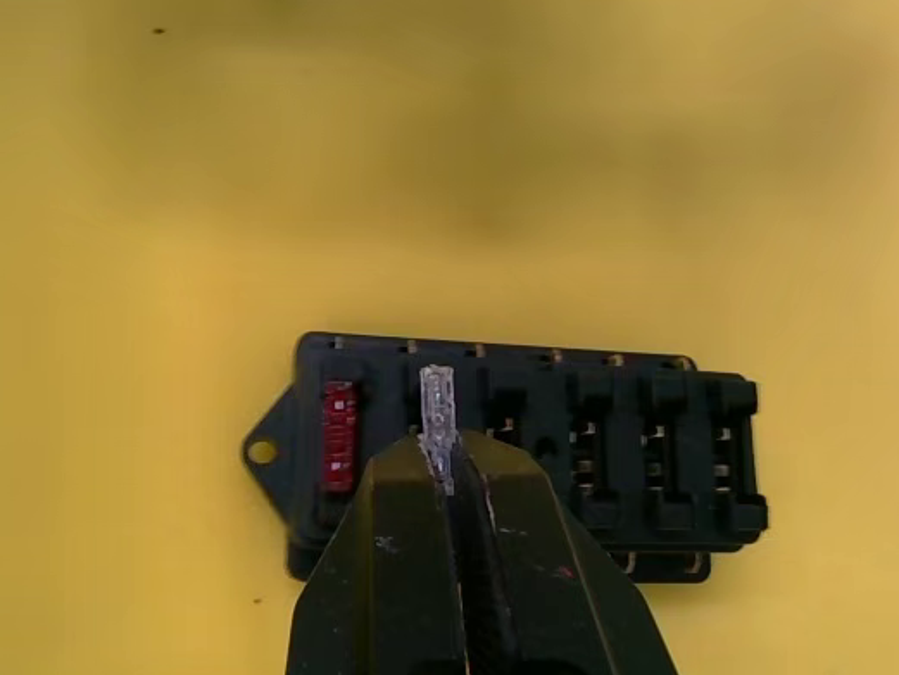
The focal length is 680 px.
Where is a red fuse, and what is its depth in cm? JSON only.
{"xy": [339, 397], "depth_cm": 11.8}
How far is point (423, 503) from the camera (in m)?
0.074
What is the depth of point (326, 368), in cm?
12.0
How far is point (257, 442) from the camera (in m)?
0.132
